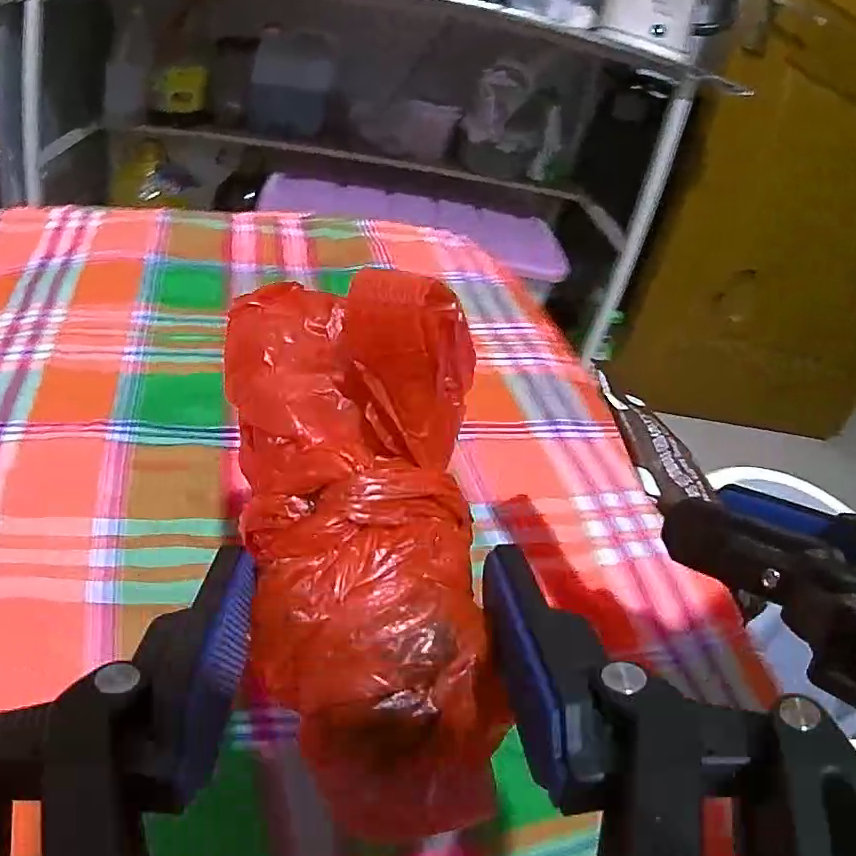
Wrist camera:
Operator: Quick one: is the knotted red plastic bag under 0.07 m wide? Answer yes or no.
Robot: Yes.
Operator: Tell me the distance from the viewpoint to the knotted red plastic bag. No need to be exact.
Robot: 0.10 m.
